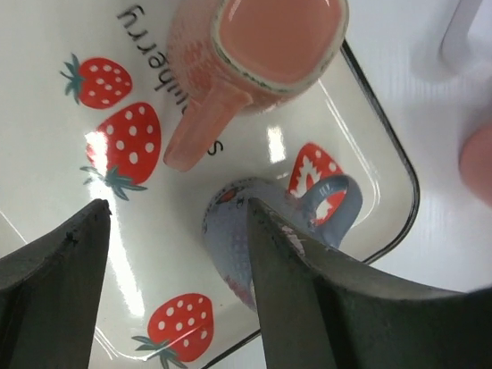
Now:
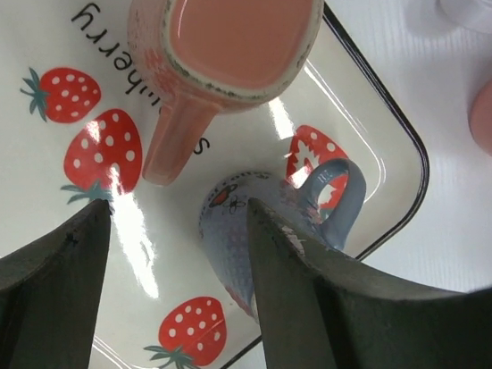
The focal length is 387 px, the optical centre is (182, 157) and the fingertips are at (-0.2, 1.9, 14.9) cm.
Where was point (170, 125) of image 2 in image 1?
[198, 113]
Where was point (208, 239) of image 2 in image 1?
[212, 233]
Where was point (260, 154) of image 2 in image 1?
[267, 164]
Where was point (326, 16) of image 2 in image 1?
[342, 47]
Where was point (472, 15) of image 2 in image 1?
[469, 65]
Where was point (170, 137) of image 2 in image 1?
[199, 121]
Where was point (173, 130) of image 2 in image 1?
[203, 115]
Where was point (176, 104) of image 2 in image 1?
[210, 91]
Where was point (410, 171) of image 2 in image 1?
[402, 198]
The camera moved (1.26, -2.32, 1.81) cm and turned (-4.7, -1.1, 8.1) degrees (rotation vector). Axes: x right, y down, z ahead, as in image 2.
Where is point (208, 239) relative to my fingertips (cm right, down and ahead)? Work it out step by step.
In image 1: (212, 233)
Lens distortion: small
With the camera's turn undone = (212, 233) rotated by (4.7, 1.1, -8.1) degrees = (227, 195)
Parallax in y = 195 - 239 = -44 px
Pixels from centre = 195 - 157 = 38 px
Depth = (focal length * move down - pixels from centre * move ahead) / parallax = (387 * (-2.32) - 38 * 1.81) / (-44) = (-897.84 - 68.78) / (-44) = -966.62 / (-44) = 22.0 cm
Right of the camera = (x - centre x) * depth / focal length = (208 - 182) * 22.0 / 387 = 1.5 cm
Down from the camera = (y - centre y) * depth / focal length = (239 - 157) * 22.0 / 387 = 4.7 cm
From the fingertips = (right, down, depth) - fingertips = (1.5, 4.7, 22.0) - (-0.2, 1.9, 14.9) = (1.7, 2.8, 7.1) cm
Between the fingers? no
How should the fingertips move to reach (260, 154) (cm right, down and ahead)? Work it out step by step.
In image 1: (267, 164)
Lens distortion: small
With the camera's turn undone = (267, 164) rotated by (4.7, 1.1, -8.1) degrees = (273, 120)
Parallax in y = 120 - 154 = -34 px
Pixels from centre = 120 - 157 = -37 px
Depth = (focal length * move down - pixels from centre * move ahead) / parallax = (387 * (-2.32) - (-37) * 1.81) / (-34) = (-897.84 - (-66.97)) / (-34) = -830.87 / (-34) = 24.4 cm
Right of the camera = (x - centre x) * depth / focal length = (260 - 182) * 24.4 / 387 = 4.9 cm
Down from the camera = (y - centre y) * depth / focal length = (154 - 157) * 24.4 / 387 = -0.2 cm
From the fingertips = (right, down, depth) - fingertips = (4.9, -0.2, 24.4) - (-0.2, 1.9, 14.9) = (5.1, -2.1, 9.5) cm
Between the fingers? no
